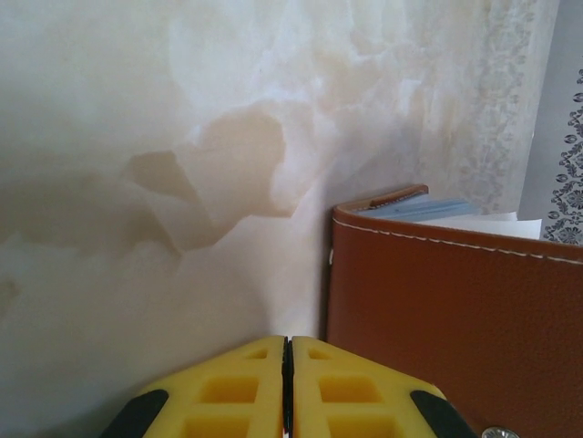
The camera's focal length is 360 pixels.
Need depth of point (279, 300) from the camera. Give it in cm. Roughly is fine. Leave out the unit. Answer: 10
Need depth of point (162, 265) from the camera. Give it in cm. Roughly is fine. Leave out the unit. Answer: 7
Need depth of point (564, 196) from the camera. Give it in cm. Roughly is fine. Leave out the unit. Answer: 55
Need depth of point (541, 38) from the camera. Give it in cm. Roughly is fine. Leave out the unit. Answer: 41
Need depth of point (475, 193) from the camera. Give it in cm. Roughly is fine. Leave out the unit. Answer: 27
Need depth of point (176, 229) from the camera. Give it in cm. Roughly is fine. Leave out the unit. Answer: 7
